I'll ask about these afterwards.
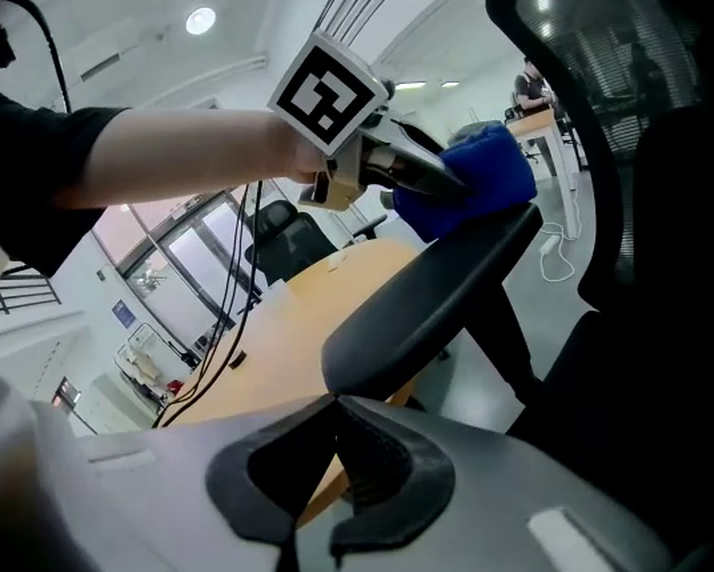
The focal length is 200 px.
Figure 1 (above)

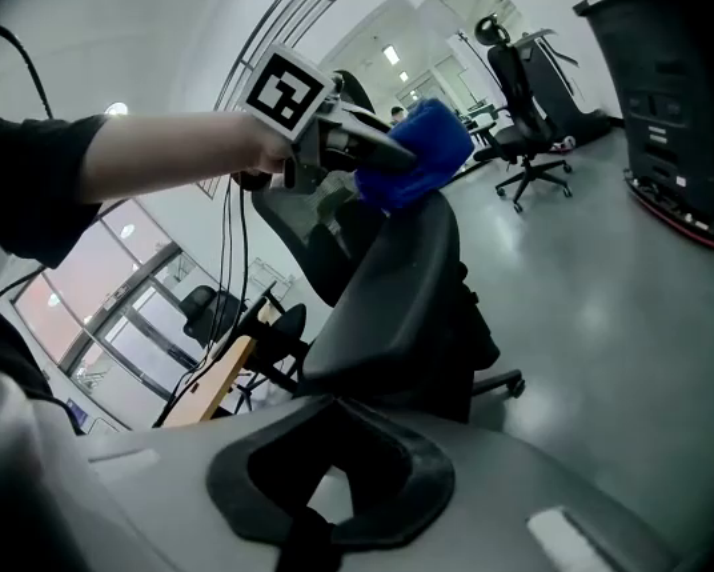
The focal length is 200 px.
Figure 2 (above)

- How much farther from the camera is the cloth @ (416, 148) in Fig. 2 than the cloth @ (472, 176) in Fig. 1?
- 4cm.
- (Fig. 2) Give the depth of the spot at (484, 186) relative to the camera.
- 181cm.
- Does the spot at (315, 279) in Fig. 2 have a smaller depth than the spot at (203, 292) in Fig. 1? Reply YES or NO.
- YES.
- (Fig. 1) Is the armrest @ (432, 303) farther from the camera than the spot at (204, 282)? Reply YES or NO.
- NO.
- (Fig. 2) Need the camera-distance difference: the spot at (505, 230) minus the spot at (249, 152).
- 105cm.
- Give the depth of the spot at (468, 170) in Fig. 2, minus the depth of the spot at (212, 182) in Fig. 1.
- 219cm.
